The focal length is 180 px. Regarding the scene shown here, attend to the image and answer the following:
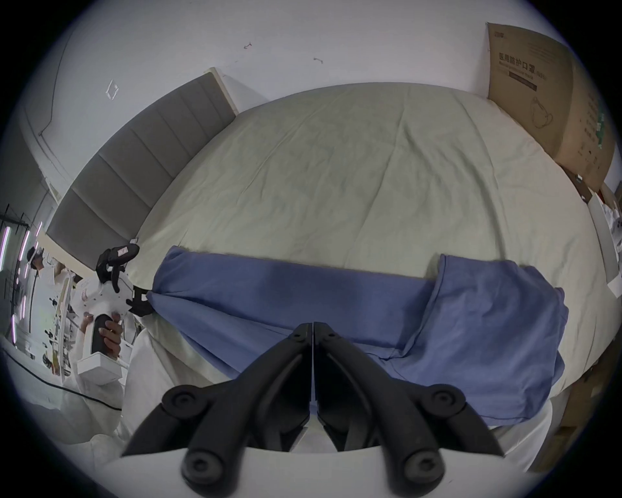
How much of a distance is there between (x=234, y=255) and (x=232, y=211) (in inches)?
4.22

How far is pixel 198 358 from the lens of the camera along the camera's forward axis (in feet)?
0.67

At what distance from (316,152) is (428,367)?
15.61 inches

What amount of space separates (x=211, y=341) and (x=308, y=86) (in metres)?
1.14

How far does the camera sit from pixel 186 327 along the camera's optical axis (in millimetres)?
220

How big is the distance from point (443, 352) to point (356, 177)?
27.0 centimetres

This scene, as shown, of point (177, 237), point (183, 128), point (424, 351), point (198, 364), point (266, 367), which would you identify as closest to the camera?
point (266, 367)

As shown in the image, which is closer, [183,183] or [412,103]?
[412,103]

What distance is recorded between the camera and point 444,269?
0.16 metres

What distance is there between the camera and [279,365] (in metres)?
0.06

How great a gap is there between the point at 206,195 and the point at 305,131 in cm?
30.6

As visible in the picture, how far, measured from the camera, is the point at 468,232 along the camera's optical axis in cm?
18.2

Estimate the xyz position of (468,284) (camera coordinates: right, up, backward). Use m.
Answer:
(0.166, -0.037, -0.145)

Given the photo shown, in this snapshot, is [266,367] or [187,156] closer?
[266,367]

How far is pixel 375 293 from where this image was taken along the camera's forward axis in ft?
0.60

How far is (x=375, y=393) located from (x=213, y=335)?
0.22 m

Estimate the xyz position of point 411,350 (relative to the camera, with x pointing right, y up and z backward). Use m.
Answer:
(0.095, -0.096, -0.141)

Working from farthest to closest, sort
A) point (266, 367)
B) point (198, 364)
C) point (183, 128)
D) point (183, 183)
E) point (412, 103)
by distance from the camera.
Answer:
1. point (183, 128)
2. point (183, 183)
3. point (412, 103)
4. point (198, 364)
5. point (266, 367)

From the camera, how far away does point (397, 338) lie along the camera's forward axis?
0.15 metres

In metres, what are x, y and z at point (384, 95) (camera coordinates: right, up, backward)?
(0.269, 0.566, -0.484)

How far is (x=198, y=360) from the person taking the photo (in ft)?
0.66

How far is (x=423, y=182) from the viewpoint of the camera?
0.791ft

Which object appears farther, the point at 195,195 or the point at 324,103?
the point at 324,103
